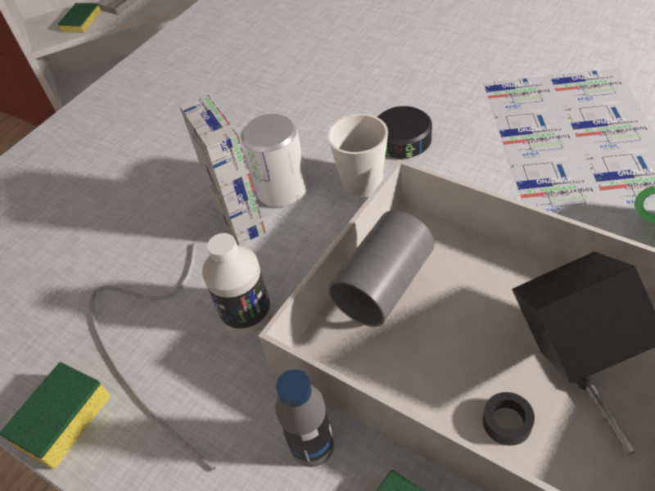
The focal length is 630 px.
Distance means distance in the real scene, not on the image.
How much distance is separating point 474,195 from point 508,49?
41.5 cm

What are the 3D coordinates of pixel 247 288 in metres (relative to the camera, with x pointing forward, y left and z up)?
(0.686, 0.087, -0.047)

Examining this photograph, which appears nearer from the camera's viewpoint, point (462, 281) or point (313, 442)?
point (313, 442)

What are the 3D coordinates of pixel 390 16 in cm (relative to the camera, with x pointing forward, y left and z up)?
(115.7, -11.7, 42.1)

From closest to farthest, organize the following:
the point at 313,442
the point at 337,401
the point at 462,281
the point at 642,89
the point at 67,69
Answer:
the point at 313,442 → the point at 337,401 → the point at 462,281 → the point at 642,89 → the point at 67,69

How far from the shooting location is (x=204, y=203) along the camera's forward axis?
89.7 centimetres

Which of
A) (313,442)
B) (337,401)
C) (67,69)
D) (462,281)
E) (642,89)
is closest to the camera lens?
(313,442)

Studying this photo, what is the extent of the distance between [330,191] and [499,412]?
1.262 ft

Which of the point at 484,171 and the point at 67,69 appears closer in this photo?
the point at 484,171

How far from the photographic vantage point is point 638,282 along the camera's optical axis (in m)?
0.57

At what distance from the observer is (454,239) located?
80.1cm

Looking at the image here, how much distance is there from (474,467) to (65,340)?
50.3 centimetres

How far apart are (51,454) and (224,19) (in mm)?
868

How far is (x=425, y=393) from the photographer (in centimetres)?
67.1

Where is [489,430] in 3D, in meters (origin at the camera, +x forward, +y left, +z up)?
(0.626, -0.161, -0.185)

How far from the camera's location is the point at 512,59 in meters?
1.03

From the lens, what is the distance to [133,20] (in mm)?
1734

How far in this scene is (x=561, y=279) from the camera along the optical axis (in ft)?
2.05

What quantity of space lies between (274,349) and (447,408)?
0.19 meters

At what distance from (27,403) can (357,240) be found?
0.41 m

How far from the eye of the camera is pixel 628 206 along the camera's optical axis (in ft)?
2.65

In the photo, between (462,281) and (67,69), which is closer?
(462,281)

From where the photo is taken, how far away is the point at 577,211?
81.3 centimetres
